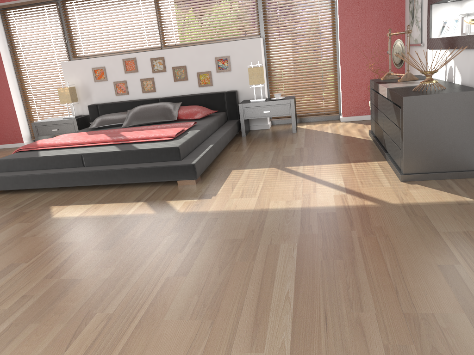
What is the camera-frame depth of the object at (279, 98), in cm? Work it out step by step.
Edge pixels: (270, 99), (284, 98)
Actual span across the line of sight ≈ 18.0 cm
Span in pixels = √((284 - 270)² + (99 - 98)²) = 14 px
Focal length ≈ 410 px
Distance = focal length × actual span / span in pixels = 410 × 18.0 / 14 = 527.1 cm
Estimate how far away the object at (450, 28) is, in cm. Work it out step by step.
Edge pixels: (439, 36), (458, 18)
Actual span across the line of sight ≈ 25.0 cm
Span in pixels = √((458 - 439)² + (36 - 18)²) = 26 px
Distance = focal length × actual span / span in pixels = 410 × 25.0 / 26 = 394.2 cm
